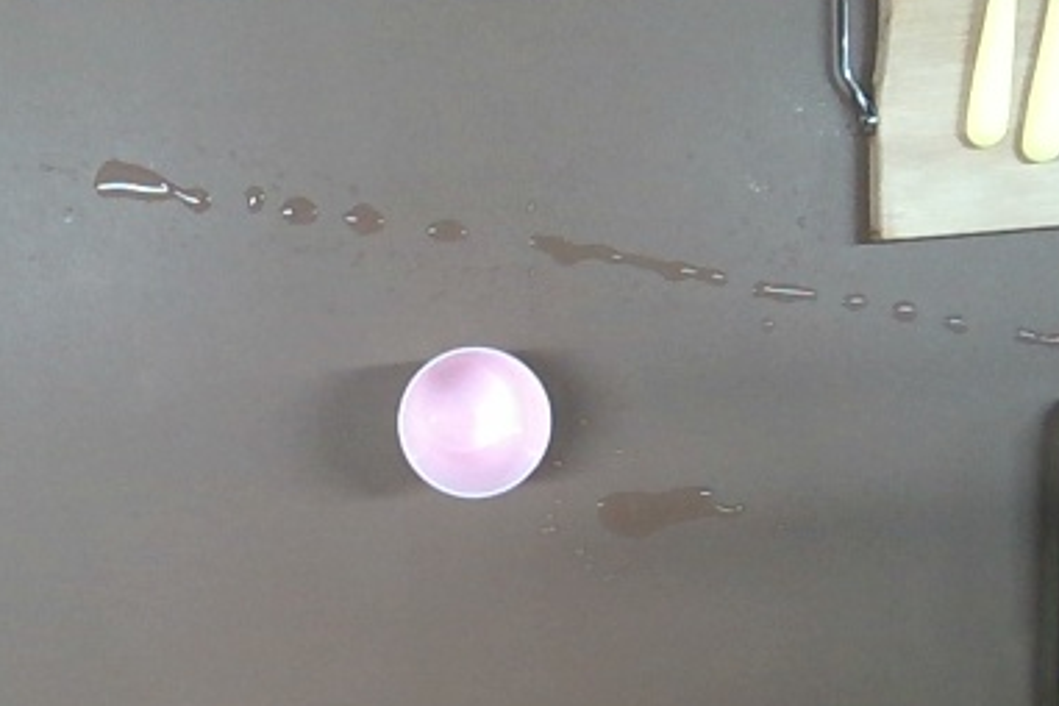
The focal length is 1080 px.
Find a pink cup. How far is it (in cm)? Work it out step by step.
Location: (473, 415)
Edges: (398, 422), (548, 422)
Size in pixels = 548 − 398 = 150 px
Real size ≈ 8.3 cm
Distance from the camera = focal length × real size ÷ size in pixels = 1080 × 8.3 ÷ 150 = 59.8 cm
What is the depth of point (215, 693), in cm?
65.7
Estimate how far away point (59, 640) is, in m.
0.650
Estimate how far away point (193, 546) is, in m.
0.639
